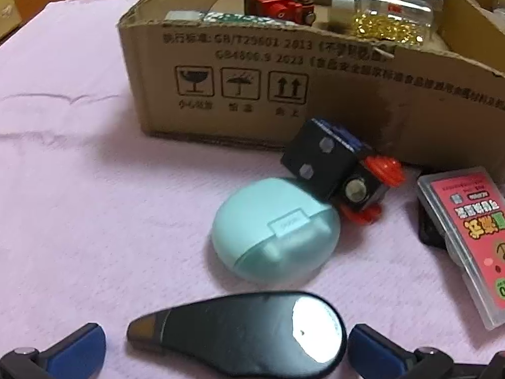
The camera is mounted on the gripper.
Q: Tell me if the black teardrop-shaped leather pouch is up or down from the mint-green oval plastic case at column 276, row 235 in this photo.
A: down
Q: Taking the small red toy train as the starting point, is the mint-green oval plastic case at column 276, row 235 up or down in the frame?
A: down
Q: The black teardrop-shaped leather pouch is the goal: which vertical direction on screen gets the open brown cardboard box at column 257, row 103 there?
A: down
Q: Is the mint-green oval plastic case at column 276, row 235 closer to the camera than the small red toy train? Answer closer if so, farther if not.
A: closer
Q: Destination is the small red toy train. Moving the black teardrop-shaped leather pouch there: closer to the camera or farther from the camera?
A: farther
